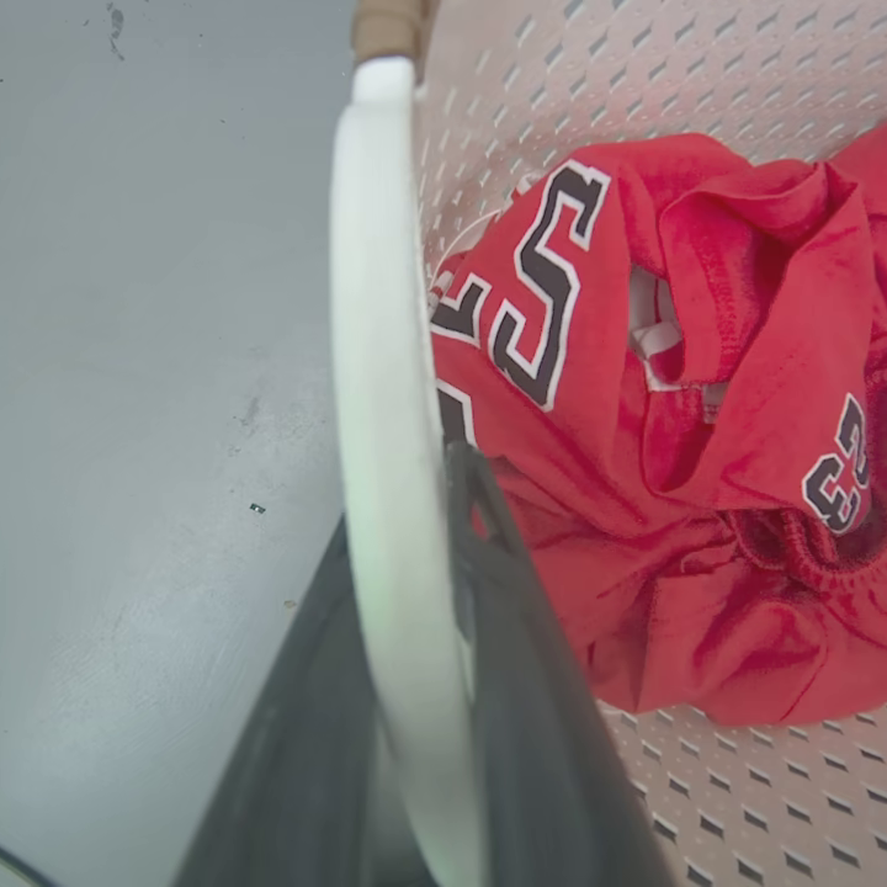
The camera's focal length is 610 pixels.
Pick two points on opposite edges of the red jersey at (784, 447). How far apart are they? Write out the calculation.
True size ~ 18.8 cm
Endpoints: (744, 159), (823, 719)
Size in pixels = sqrt((823 - 744)**2 + (719 - 159)**2) = 566 px
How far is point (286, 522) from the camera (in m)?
0.238
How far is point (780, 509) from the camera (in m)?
0.198
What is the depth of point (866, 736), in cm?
18.9
